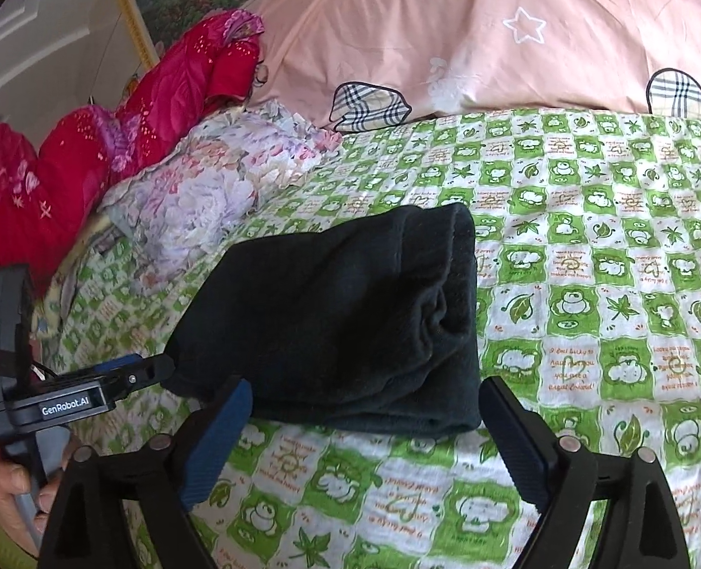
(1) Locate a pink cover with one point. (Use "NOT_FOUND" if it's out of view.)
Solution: [493, 48]
